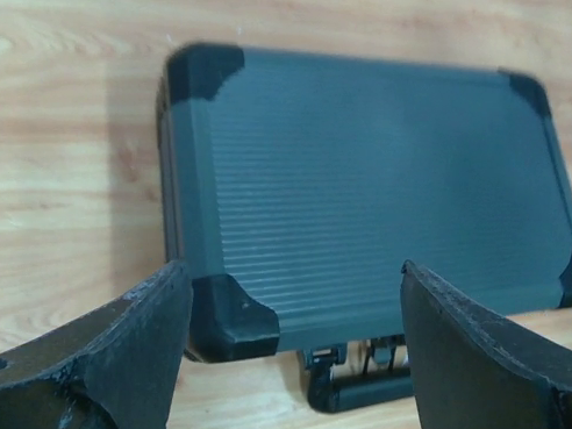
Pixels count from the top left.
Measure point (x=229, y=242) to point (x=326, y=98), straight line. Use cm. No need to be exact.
Roughly 13 cm.
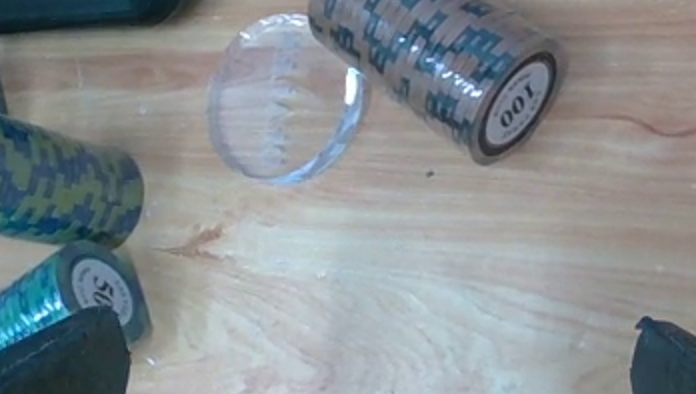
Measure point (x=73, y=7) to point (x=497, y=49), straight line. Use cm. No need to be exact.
Roughly 18 cm.
